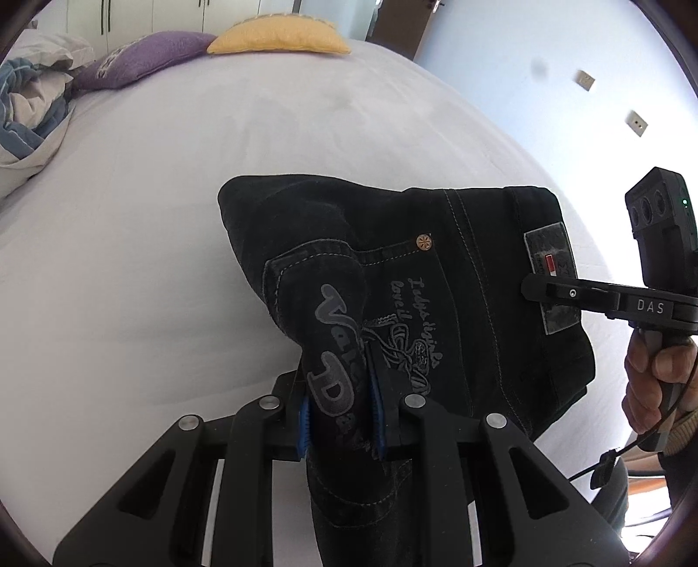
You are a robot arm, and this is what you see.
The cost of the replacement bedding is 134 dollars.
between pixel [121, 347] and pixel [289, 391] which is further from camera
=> Pixel [121, 347].
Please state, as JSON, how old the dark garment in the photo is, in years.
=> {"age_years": null, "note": "The age of the garment cannot be determined from the photo."}
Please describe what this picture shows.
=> A gripper in the foreground and a second hand-held gripper at the right are at a dark garment over a white-covered bed, with cushions at the far end.
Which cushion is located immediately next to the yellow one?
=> The purple cushion is next to the yellow one.
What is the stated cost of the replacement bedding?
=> The stated cost of the replacement bedding is 134 dollars.
